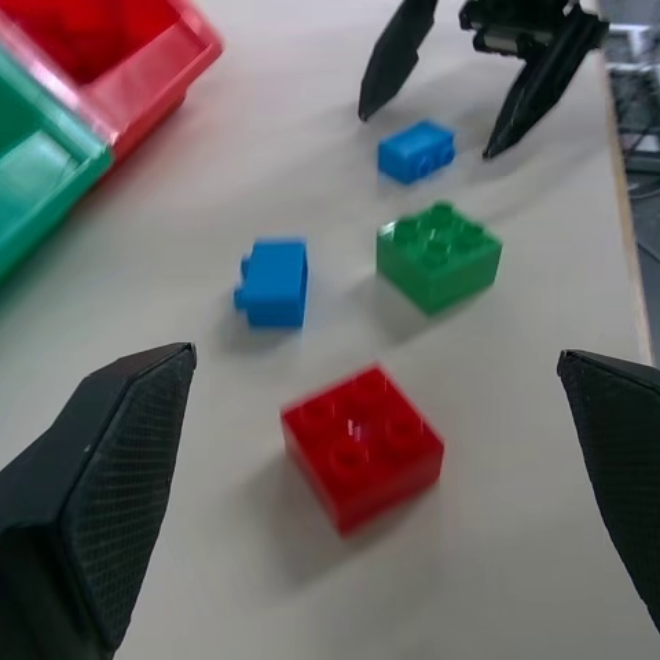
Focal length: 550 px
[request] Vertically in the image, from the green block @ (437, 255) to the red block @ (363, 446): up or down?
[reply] down
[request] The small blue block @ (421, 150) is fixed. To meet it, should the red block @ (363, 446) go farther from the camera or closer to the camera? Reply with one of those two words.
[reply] farther
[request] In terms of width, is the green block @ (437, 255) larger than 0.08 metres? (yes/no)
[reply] no
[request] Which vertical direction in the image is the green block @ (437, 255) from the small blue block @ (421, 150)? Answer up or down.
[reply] down
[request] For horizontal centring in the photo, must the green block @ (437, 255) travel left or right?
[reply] left
